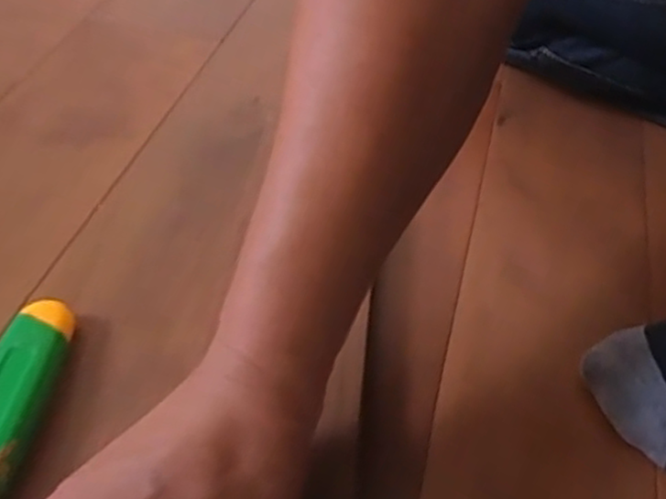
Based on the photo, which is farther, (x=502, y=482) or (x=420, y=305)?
(x=420, y=305)

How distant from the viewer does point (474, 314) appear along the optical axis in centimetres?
41.9

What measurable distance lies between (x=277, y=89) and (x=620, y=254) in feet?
0.989

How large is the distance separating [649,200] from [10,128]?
0.473 meters

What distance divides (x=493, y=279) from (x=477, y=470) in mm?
128

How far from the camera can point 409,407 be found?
382mm

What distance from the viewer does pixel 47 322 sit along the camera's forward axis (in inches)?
16.75

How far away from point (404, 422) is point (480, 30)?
21.0 centimetres

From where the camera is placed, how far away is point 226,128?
0.543 metres

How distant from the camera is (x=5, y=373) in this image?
0.406m

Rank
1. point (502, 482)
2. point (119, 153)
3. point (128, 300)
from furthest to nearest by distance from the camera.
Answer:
point (119, 153), point (128, 300), point (502, 482)

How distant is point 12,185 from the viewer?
0.530m

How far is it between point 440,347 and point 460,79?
0.176 metres

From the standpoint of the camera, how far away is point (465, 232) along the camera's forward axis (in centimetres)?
46.0

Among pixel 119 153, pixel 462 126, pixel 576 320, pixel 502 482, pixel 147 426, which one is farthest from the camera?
pixel 119 153

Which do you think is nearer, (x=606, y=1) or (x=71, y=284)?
(x=606, y=1)

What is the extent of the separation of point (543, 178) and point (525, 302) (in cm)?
11.6

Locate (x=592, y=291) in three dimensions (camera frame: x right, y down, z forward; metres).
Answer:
(0.169, 0.028, 0.422)

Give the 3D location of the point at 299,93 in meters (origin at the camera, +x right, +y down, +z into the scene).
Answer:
(-0.012, -0.066, 0.293)

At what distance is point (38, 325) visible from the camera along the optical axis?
1.391 feet

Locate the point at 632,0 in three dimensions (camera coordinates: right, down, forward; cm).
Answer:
(19.7, -16.6, 40.7)

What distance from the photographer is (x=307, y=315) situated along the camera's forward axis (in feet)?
0.927

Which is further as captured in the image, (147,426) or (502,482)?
(502,482)
